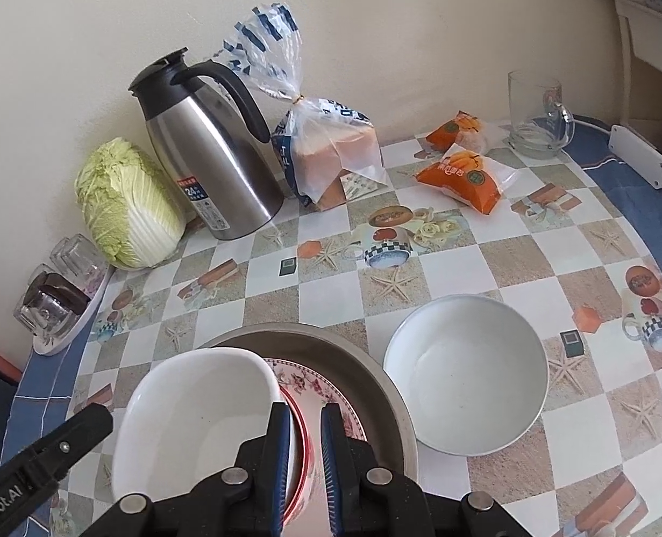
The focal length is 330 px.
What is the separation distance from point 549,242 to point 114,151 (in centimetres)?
54.9

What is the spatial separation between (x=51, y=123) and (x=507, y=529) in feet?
2.408

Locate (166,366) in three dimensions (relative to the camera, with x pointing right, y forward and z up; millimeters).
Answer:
(-98, 172, -56)

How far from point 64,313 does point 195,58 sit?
49.9cm

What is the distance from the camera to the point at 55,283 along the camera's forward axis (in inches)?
16.52

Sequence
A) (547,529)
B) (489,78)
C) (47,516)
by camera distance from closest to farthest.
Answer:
(547,529)
(47,516)
(489,78)

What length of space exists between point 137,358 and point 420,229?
1.267 feet

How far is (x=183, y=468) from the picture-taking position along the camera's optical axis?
0.155 meters

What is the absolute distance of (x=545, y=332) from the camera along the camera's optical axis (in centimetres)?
24.1

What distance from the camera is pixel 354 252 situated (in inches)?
14.48

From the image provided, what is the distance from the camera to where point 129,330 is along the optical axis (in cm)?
40.9

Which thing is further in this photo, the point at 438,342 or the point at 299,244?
the point at 299,244

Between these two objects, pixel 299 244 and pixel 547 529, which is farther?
pixel 299 244

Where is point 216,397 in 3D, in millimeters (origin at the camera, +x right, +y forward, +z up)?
(-67, 174, -74)

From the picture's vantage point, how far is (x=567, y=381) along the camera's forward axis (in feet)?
0.680

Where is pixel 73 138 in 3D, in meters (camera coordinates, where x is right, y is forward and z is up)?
(-0.454, 0.438, 0.267)

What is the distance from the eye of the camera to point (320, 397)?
216 mm

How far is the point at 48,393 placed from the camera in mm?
385

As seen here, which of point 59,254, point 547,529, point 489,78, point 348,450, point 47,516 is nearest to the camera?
point 348,450

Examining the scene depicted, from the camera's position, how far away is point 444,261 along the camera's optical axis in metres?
0.324

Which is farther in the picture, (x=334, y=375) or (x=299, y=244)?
(x=299, y=244)

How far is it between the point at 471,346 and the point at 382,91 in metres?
0.412
